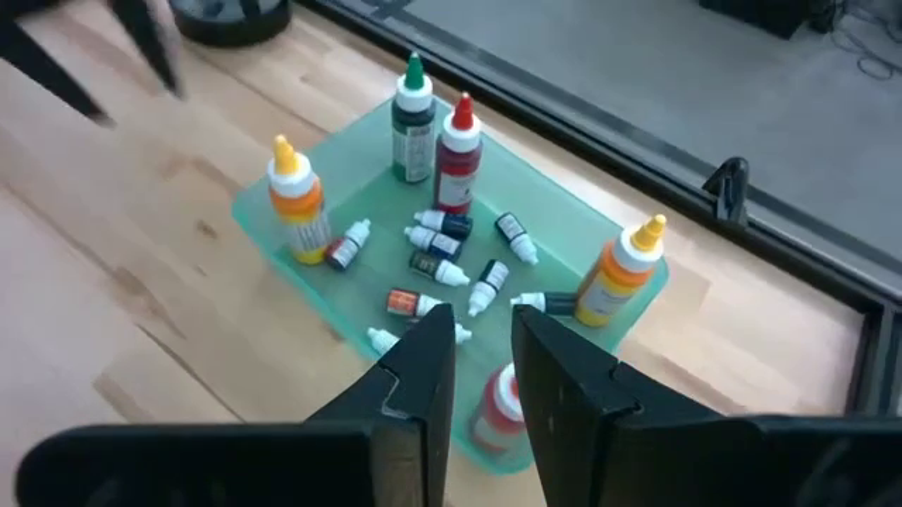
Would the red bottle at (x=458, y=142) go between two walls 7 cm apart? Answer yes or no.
Yes
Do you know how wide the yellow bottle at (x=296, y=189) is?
Approximately 3.4 cm
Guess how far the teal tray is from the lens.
Approximately 40.8 cm
